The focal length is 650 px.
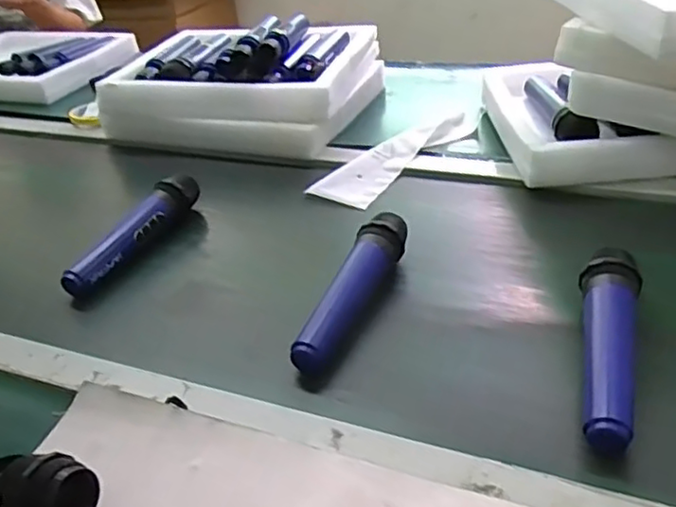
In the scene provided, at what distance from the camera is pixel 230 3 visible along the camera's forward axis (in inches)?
105.17

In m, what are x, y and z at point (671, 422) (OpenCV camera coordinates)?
(0.283, 0.143, 0.552)

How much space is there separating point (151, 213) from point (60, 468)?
13.99 inches

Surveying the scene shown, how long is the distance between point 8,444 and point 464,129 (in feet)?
2.19

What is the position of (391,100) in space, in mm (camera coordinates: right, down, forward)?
(89, -254, 1081)

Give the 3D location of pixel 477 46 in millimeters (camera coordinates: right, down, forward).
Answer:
(560, -830, 2616)

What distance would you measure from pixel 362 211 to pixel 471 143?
21.2 centimetres

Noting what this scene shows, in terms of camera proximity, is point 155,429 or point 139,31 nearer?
point 155,429

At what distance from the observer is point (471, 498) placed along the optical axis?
418mm

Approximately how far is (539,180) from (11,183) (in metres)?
1.15

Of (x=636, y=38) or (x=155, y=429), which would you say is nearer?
(x=155, y=429)

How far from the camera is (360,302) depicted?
1.937ft

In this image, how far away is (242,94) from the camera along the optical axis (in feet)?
2.91

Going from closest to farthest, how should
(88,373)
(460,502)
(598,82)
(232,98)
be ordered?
(460,502), (88,373), (598,82), (232,98)

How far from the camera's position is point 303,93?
840 millimetres

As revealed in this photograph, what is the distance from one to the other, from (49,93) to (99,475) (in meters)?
0.90

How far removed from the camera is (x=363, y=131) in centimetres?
109.0

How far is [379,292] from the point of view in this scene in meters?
0.61

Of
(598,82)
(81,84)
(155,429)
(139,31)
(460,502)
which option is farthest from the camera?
(139,31)

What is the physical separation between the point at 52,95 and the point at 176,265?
620mm

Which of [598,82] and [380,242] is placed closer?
[380,242]

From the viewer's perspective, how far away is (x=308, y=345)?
0.54m

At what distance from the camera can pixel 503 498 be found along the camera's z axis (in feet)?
1.38
